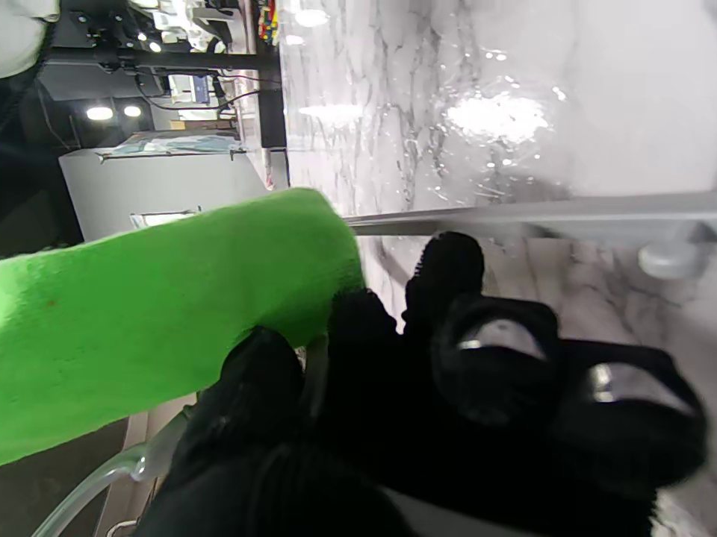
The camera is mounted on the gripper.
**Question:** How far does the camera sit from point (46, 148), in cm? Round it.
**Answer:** About 491 cm from the camera.

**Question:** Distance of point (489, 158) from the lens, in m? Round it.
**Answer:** Roughly 0.18 m from the viewpoint.

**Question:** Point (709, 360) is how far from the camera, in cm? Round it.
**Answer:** I'd estimate 10 cm.

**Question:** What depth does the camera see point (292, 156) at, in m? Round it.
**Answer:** The depth is 0.79 m.

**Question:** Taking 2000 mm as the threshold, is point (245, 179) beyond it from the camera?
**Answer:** yes

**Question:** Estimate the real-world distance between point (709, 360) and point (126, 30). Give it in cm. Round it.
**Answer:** That's roughly 128 cm.

